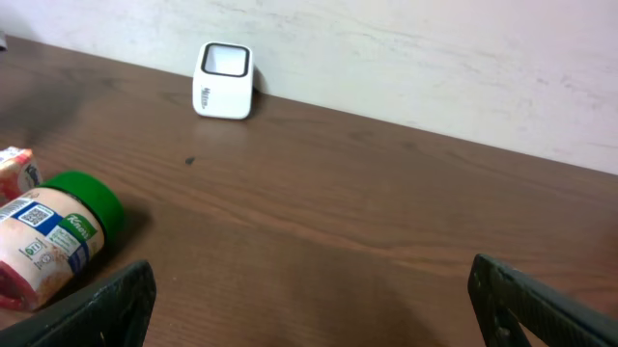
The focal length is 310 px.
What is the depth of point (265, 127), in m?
0.490
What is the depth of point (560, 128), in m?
0.527
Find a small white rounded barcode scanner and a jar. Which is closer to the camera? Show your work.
Small white rounded barcode scanner: pixel (224, 66), depth ≈ 49.3 cm
Jar: pixel (61, 221), depth ≈ 21.0 cm
Compare the depths: 21.0 < 49.3
Closer to the camera: jar
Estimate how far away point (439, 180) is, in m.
0.443
